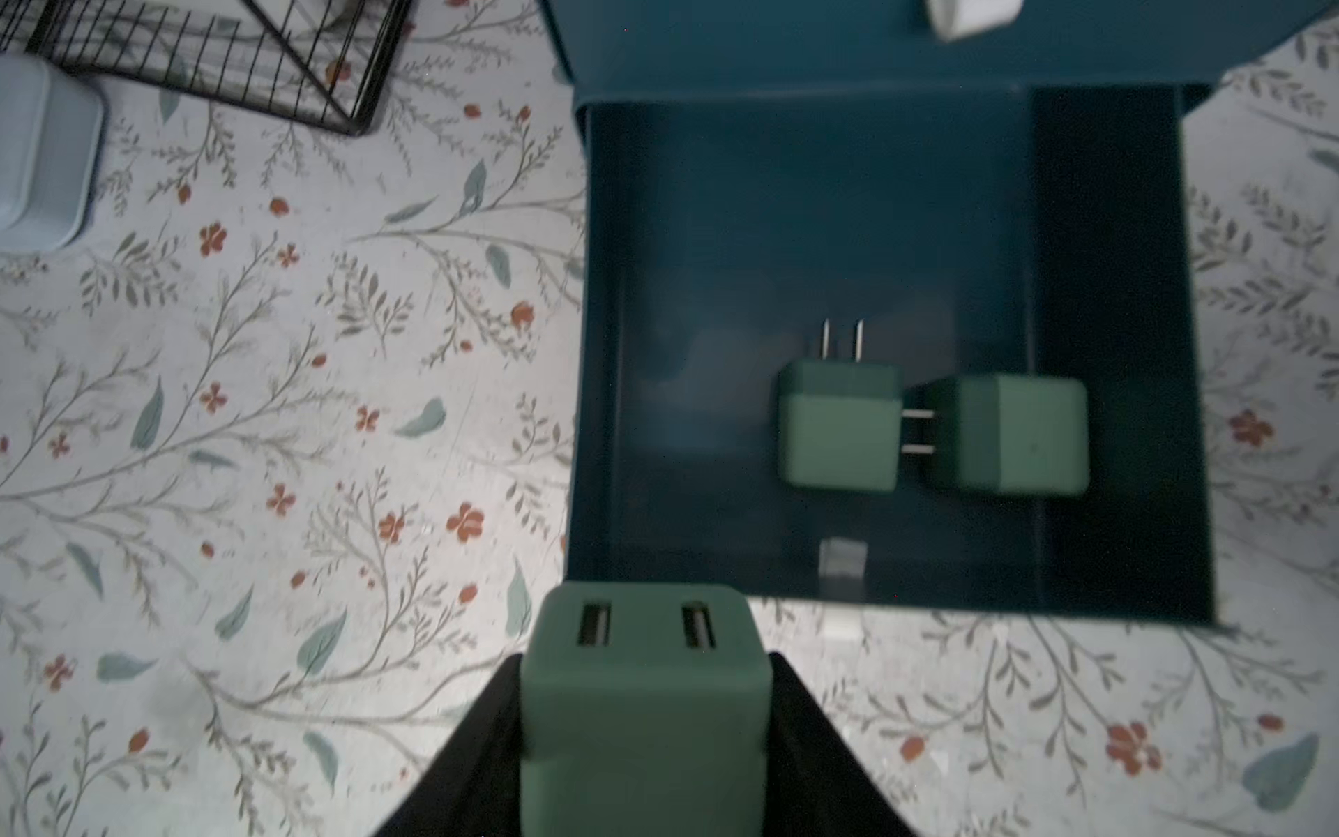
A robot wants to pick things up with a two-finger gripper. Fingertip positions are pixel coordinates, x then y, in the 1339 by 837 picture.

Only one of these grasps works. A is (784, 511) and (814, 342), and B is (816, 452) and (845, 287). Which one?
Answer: A

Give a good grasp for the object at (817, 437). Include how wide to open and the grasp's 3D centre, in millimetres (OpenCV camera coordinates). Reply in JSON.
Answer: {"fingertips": [[748, 421], [909, 437]], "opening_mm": 65, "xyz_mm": [73, 7, 194]}

